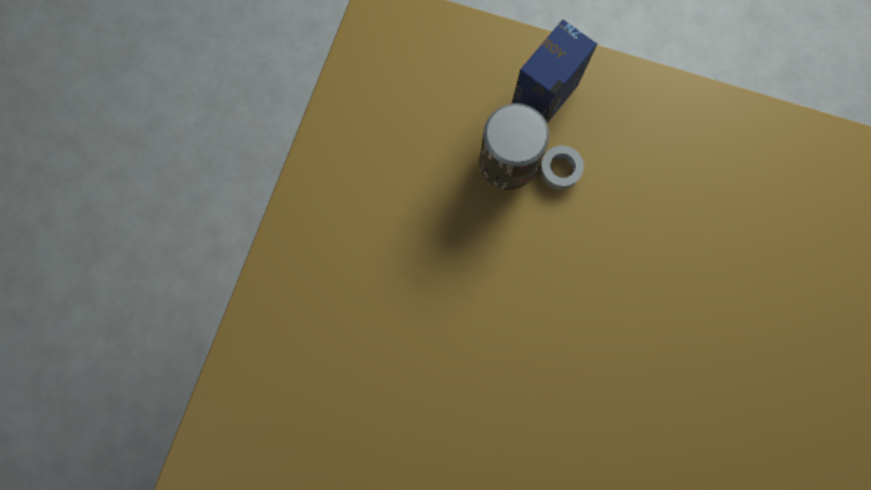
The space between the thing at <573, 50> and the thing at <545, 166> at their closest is 3.0 centimeters.
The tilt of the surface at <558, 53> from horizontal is 0°.
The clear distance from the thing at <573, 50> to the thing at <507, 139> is 2.2 centimeters.
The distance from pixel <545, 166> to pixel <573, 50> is 14.8 centimeters.
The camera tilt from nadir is 10°.
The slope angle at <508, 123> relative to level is 0°.
